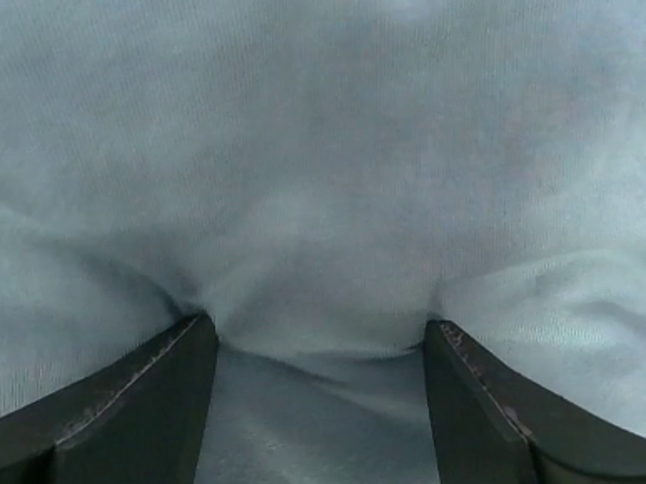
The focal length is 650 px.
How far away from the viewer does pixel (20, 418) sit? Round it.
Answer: That's 9 cm.
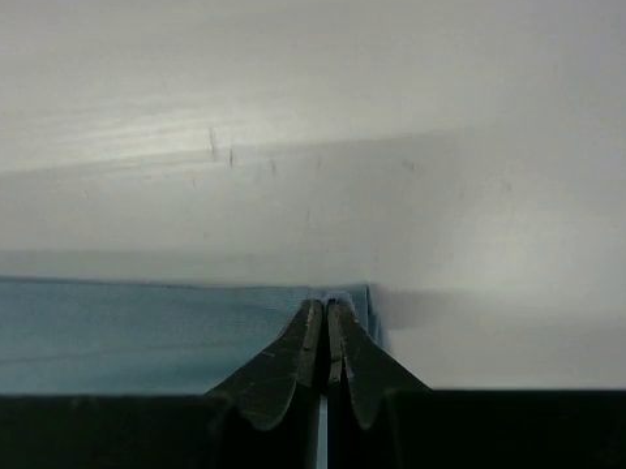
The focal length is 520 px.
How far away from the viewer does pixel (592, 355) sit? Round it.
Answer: That's 23 cm.
